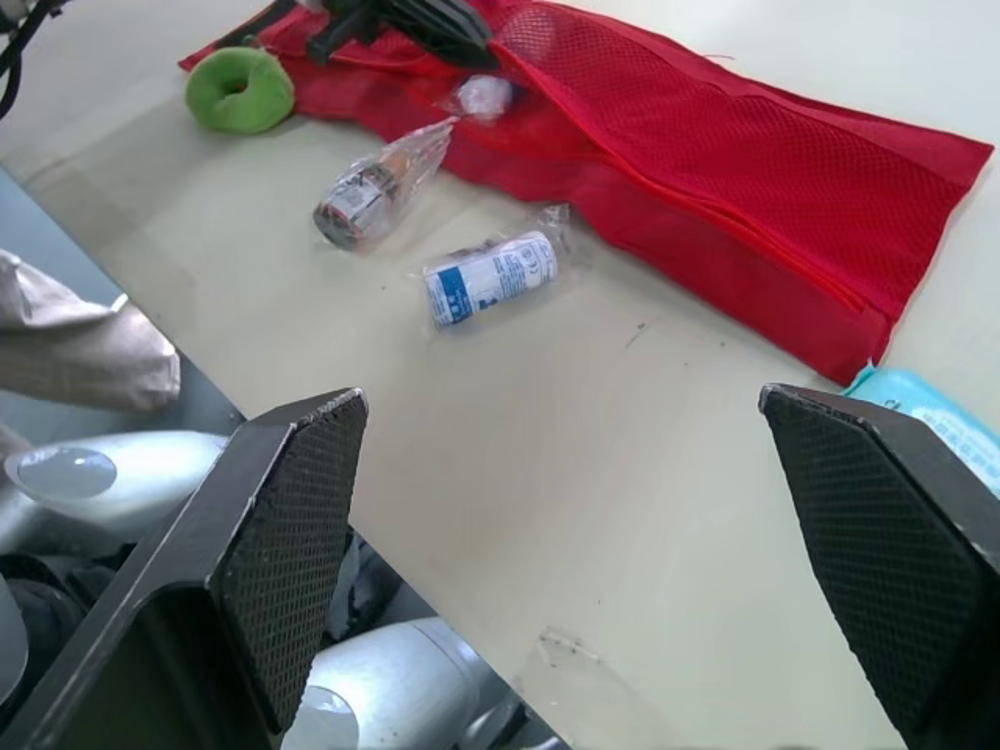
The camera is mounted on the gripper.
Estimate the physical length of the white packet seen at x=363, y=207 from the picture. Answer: approx. 10.3 centimetres
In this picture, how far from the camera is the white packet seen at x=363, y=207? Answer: approx. 33.7 centimetres
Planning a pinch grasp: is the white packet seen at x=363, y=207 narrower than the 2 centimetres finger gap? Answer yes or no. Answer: no
